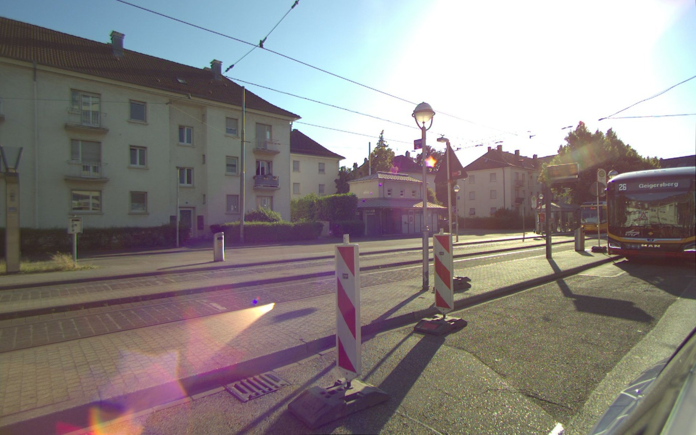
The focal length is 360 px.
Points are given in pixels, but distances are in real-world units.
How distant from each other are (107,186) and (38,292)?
16.5m

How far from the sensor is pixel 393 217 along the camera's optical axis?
35.4 metres

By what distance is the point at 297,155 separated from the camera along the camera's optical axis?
1902 inches

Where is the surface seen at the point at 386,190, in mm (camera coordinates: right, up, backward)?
(4348, 2204, -36077)

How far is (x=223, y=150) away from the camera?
2732cm

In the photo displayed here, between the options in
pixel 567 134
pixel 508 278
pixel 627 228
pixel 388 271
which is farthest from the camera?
pixel 567 134

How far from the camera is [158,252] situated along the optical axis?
1876cm

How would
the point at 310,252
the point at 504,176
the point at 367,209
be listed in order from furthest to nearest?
the point at 504,176
the point at 367,209
the point at 310,252

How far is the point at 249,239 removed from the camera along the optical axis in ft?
79.2

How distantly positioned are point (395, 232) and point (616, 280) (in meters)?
25.2

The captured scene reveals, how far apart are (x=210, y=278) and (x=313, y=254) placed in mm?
6669

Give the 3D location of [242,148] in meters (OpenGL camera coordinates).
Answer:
(-7.94, 4.92, -28.26)

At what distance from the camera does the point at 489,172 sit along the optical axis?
207ft

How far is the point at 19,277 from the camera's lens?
9.63 meters

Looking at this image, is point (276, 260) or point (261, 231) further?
point (261, 231)

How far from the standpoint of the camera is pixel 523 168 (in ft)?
207

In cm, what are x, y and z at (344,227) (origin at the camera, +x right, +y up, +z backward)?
(7, -116, -2983)

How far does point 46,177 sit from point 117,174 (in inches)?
138

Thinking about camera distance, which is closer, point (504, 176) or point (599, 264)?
point (599, 264)

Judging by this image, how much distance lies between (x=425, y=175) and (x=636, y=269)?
316 inches

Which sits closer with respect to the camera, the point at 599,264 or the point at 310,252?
the point at 599,264

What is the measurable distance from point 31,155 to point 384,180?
2666cm

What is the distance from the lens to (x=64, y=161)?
2103 cm
